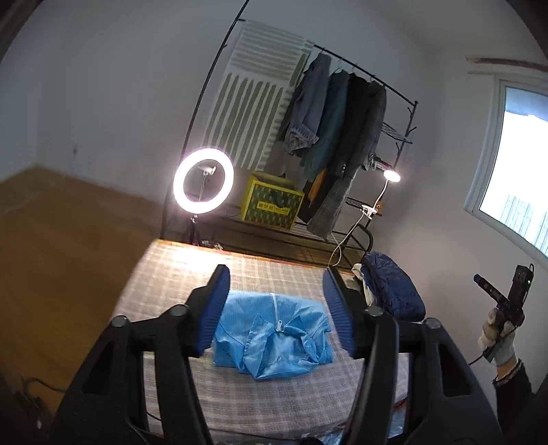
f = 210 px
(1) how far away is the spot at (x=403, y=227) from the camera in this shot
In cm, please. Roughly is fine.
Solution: 162 cm
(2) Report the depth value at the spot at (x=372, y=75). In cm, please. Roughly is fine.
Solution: 110 cm
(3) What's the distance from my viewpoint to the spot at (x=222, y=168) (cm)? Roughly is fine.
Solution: 84 cm
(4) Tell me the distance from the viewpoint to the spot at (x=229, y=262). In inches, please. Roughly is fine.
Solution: 30 in
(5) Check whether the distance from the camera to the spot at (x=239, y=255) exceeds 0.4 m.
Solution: yes
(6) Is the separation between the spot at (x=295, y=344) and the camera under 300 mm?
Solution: no
